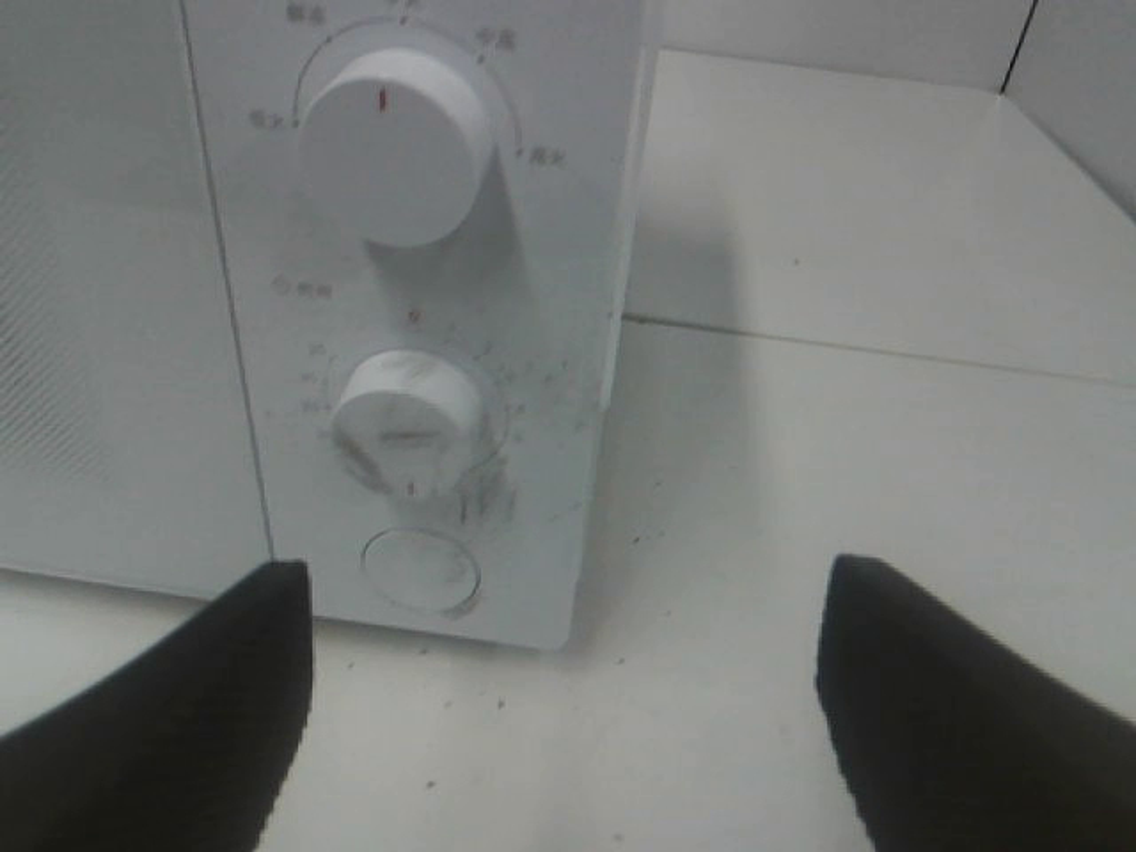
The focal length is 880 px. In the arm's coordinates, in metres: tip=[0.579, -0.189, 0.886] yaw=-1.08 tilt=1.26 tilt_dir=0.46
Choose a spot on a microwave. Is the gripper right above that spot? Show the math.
Microwave: at (316, 235)
Going straight down, the gripper lands: below the picture
Offset right in the picture ~ -0.057 m
Offset up in the picture ~ 0.112 m
Picture right, in the arm's axes = (cos(yaw), sin(yaw)) = (cos(-1.08), sin(-1.08)) = (0.471, -0.882)
Picture up, in the arm's axes = (-sin(yaw), cos(yaw)) = (0.882, 0.471)
Move = offset right * picture right + offset up * picture up = -0.057 * (0.471, -0.882) + 0.112 * (0.882, 0.471) = (0.072, 0.103) m
Target = tip + move = (0.579, -0.189) + (0.072, 0.103) = (0.651, -0.086) m
Distance to move = sqrt(0.072**2 + 0.103**2) = 0.126 m
Lined up (within 0.02 m)? 0.126 >= 0.02, so no
